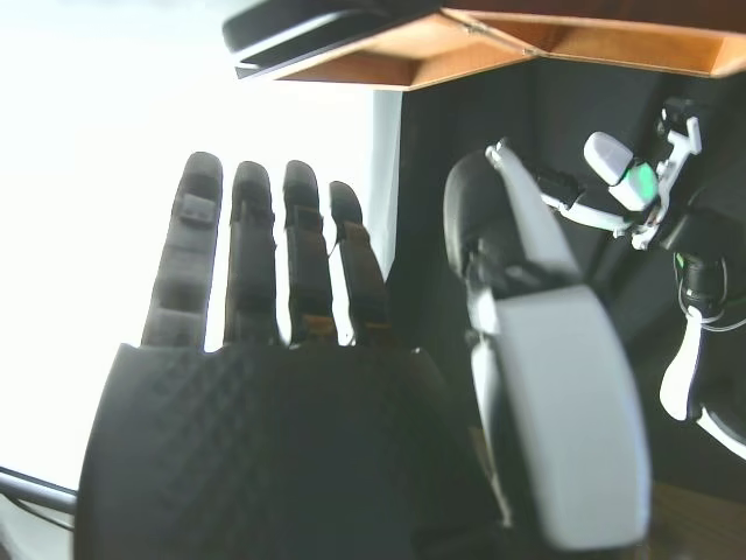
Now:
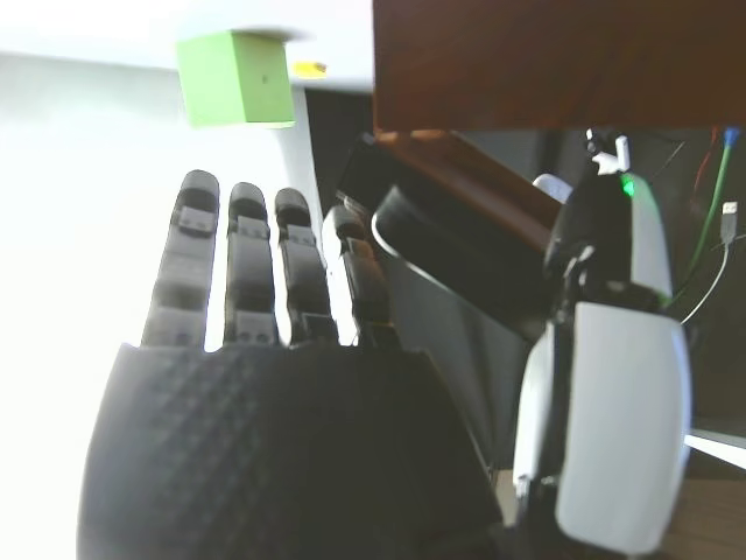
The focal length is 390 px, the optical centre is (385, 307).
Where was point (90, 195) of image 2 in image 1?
[191, 78]
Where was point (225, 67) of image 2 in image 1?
out of view
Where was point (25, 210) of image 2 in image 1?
[130, 80]
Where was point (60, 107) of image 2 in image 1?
out of view
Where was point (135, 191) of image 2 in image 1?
[233, 84]
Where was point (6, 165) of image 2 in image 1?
[120, 29]
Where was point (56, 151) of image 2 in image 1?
[168, 24]
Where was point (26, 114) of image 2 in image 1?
out of view
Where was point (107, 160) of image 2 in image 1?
[213, 45]
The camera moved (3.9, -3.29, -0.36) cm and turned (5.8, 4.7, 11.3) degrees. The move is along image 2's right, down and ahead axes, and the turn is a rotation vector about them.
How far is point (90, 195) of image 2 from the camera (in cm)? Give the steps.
In image 1: (191, 78)
Lens distortion: too large to triangulate
Depth ≈ 41.0 cm
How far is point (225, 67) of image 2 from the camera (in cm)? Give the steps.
In image 1: out of view, so can't triangulate
Depth ≈ 28.2 cm
